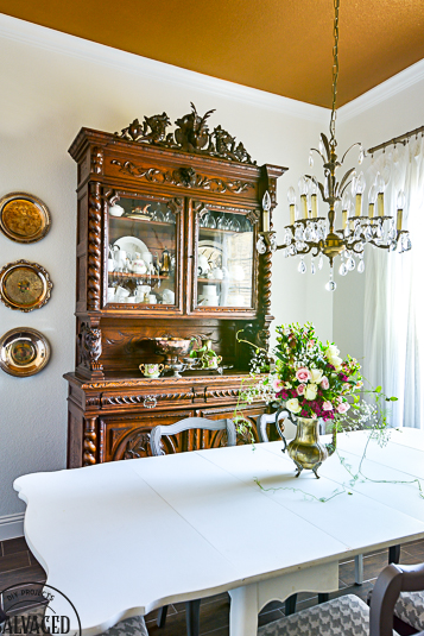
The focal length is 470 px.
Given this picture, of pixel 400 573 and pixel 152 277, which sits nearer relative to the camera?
pixel 400 573

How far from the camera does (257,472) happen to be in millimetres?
1843

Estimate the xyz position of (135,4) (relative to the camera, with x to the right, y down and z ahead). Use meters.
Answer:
(-0.42, -1.73, 2.61)

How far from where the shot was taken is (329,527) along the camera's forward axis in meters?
1.36

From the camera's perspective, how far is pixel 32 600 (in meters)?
1.92

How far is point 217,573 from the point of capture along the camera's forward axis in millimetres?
1125

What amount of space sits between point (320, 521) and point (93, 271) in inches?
72.7

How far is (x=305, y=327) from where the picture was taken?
72.5 inches

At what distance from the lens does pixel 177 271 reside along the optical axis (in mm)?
2952

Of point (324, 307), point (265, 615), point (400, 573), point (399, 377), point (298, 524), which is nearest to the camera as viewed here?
point (400, 573)

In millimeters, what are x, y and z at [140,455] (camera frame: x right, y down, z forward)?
(-415, 805, 2705)

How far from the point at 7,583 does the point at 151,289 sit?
1734 mm

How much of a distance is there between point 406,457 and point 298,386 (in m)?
0.74

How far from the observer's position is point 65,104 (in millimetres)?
2987

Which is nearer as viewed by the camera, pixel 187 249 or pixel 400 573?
pixel 400 573

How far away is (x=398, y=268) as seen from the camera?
3.20 meters

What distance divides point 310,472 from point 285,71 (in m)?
2.78

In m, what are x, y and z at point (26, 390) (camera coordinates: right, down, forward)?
(-1.15, 0.45, 2.89)

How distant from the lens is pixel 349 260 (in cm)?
184

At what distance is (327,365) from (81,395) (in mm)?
1521

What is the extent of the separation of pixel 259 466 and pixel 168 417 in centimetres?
98

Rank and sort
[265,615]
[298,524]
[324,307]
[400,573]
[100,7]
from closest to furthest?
1. [400,573]
2. [298,524]
3. [265,615]
4. [100,7]
5. [324,307]
